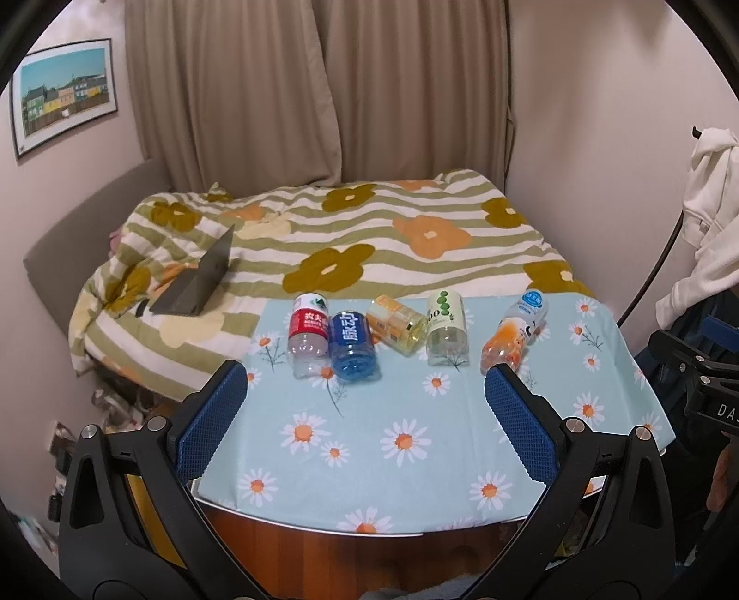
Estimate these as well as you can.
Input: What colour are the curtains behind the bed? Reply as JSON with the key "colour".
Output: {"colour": "brown"}
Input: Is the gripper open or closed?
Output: The gripper is open.
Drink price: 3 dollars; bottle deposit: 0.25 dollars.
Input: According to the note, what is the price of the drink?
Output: The drink costs 3 dollars.
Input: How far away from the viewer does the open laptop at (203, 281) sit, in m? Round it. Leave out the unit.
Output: 0.78
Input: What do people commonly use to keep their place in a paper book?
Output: A bookmark
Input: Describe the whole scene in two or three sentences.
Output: A bedroom is seen from above a table covered with a floral cloth, where several plastic bottles are grouped near the far edge. Behind the table is a bed with a striped, flowered quilt and a laptop on it, in front of closed curtains. A framed picture hangs on the left wall, and black gripper jaws show in the foreground.
